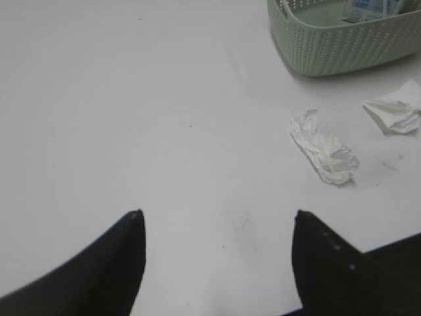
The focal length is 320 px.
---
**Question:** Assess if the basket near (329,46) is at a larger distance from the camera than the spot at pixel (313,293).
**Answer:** yes

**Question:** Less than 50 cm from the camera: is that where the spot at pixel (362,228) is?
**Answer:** yes

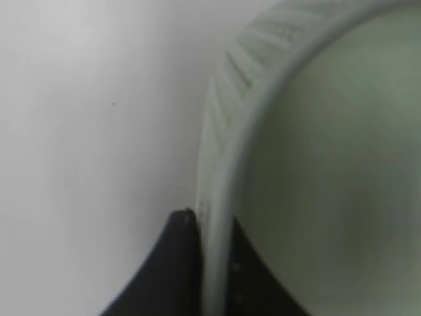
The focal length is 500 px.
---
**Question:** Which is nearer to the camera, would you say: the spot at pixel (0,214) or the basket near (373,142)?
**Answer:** basket near (373,142)

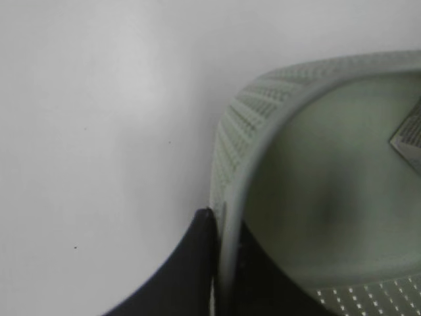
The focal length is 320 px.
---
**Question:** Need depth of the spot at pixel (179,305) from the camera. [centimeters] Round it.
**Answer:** 6

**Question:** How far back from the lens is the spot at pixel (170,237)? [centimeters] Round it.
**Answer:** 24

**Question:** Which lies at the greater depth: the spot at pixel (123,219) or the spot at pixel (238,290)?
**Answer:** spot at pixel (123,219)

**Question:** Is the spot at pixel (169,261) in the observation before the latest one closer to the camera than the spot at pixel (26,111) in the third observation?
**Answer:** yes

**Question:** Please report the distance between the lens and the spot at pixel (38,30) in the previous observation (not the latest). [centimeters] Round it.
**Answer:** 20

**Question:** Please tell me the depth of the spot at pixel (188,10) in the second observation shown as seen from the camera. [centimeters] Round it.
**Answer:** 21

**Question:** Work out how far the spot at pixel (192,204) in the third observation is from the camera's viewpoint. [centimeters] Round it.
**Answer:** 23

